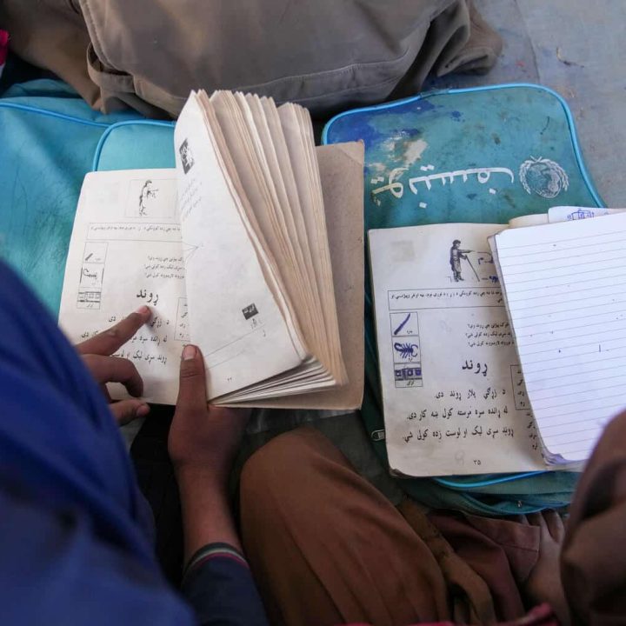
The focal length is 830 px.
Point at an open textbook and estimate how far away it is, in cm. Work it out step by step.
Location: (231, 258)
Endpoints: (96, 172), (362, 381)
Span in pixels = √((362 - 96)² + (381 - 172)²) = 338 px
Real span ≈ 30.2 cm
Distance from the camera = focal length × real span / span in pixels = 830 × 30.2 / 338 = 74.2 cm
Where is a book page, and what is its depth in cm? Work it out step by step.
Location: (224, 271)
Endpoints: (185, 104), (250, 383)
Span in pixels = √((250 - 185)² + (383 - 104)²) = 286 px
Real span ≈ 24.9 cm
Distance from the camera = focal length × real span / span in pixels = 830 × 24.9 / 286 = 72.3 cm
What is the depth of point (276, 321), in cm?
67.7
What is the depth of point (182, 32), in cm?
85.0
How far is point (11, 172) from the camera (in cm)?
91.8
